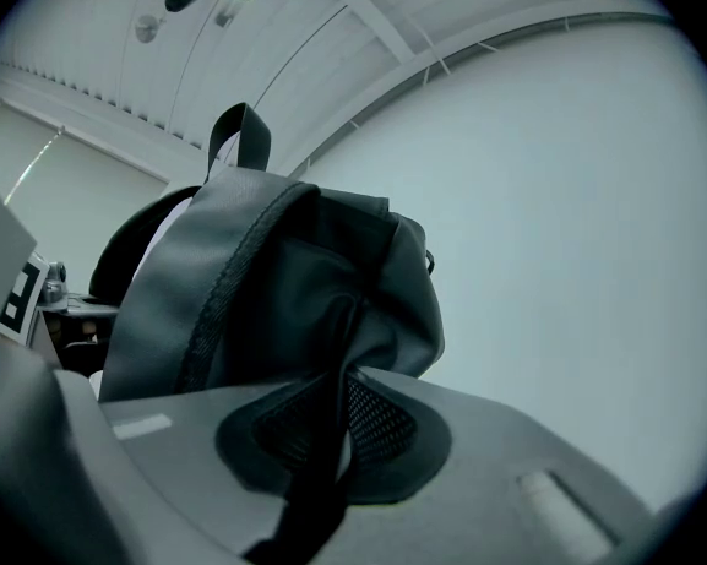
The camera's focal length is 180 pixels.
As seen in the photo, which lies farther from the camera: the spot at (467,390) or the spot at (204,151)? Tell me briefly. The more distant is the spot at (204,151).
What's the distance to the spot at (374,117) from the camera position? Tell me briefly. 104.9 cm from the camera.
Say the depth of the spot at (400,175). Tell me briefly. The depth is 71.1 cm.
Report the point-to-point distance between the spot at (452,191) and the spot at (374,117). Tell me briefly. Roughly 104.2 cm in a straight line.
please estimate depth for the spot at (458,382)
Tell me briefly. About 37.5 cm.
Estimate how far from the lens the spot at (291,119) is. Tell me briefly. That's 118.2 cm.
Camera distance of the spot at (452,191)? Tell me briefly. Close to 53.1 cm.
